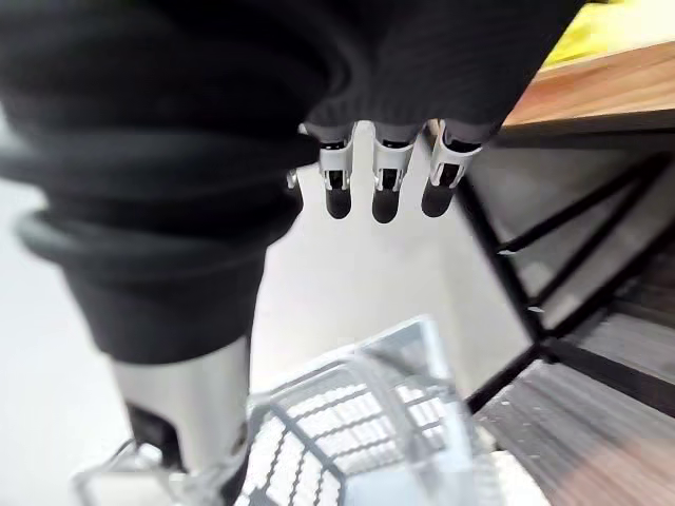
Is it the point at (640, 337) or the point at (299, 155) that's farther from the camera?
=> It would be the point at (640, 337).
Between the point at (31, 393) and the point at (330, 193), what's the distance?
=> Around 65.9 cm, point to point.
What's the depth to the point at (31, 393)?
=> 52.4 cm, roughly.
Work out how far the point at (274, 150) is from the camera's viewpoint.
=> Roughly 5.5 cm.
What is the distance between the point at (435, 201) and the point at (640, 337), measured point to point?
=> It comes to 79.6 cm.
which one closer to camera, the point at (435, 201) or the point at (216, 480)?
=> The point at (216, 480) is the nearer one.
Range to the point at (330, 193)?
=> Depth: 18.4 cm.
